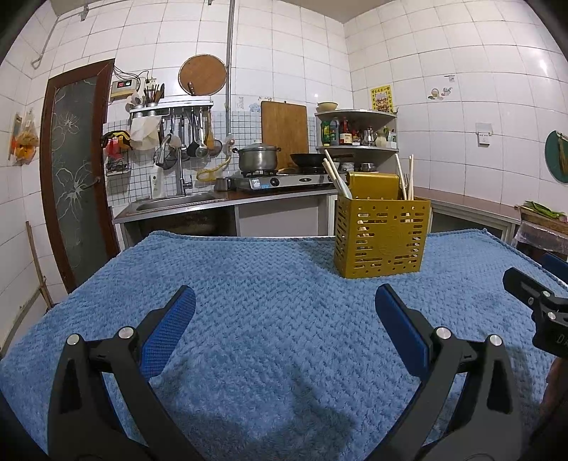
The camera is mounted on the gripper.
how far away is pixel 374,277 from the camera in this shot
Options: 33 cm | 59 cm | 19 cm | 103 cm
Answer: 33 cm
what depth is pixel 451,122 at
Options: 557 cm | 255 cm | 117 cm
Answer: 117 cm
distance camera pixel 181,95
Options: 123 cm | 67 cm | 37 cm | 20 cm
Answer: 123 cm
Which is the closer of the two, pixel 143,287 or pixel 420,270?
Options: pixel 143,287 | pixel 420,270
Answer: pixel 143,287
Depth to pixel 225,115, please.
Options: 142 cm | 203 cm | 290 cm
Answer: 142 cm
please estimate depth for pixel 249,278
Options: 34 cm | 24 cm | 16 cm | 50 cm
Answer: 34 cm
